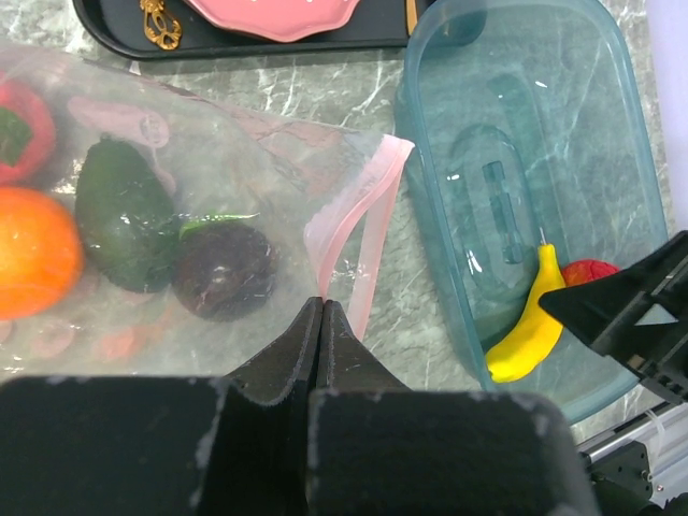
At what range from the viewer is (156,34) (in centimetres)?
30.5

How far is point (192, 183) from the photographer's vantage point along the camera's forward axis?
0.304m

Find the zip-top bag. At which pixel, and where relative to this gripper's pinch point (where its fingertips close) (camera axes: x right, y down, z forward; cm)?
(216, 141), offset (-8.8, -10.7, 16.5)

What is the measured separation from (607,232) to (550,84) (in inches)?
7.16

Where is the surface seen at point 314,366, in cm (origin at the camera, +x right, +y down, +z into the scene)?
(-0.6, 2.3, 9.2)

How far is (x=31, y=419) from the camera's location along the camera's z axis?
3.2 cm

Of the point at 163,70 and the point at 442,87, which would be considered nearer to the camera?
the point at 163,70

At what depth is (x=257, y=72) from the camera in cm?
33.4

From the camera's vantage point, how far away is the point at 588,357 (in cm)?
47.2

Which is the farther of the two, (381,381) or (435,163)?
(435,163)

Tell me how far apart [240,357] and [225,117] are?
182 millimetres

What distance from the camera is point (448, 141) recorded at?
40.2cm

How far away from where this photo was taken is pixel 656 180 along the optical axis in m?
0.516

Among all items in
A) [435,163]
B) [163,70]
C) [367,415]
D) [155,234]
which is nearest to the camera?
[367,415]

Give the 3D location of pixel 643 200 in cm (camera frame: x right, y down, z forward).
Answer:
(37.0, -7.4, 51.1)

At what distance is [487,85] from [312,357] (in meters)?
0.412

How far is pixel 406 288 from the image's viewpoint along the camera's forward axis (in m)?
0.382

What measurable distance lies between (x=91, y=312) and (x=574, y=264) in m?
0.431

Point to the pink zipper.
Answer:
(375, 241)
